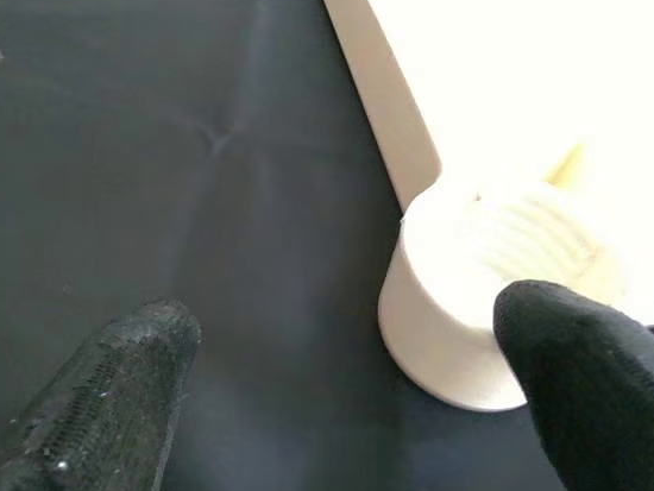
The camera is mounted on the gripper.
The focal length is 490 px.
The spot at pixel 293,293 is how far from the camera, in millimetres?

I'd say 159 mm.

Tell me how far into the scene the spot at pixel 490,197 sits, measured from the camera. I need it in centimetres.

Close to 14.6 cm.

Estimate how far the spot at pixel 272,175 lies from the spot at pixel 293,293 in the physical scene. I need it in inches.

My estimate is 2.2 in.

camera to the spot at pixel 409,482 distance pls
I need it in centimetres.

The spot at pixel 409,482 sits about 12.5 cm away.

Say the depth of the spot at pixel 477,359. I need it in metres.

Around 0.114 m.

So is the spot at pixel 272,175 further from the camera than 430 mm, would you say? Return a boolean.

false

